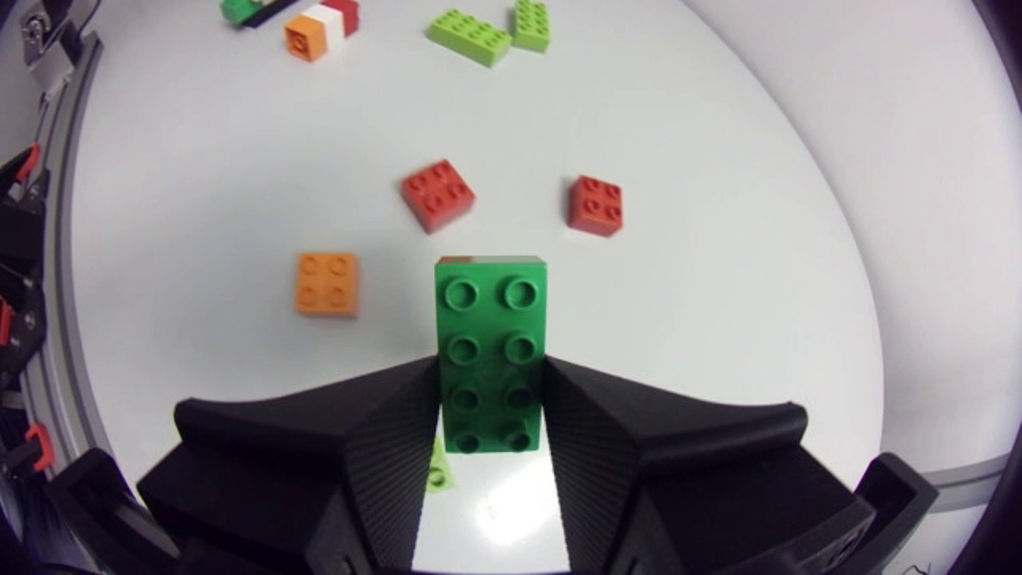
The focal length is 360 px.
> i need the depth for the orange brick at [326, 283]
It's roughly 17.0 centimeters from the lens.
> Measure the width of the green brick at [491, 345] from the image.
It measures about 3.0 centimeters.
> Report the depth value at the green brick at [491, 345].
About 10.1 centimeters.
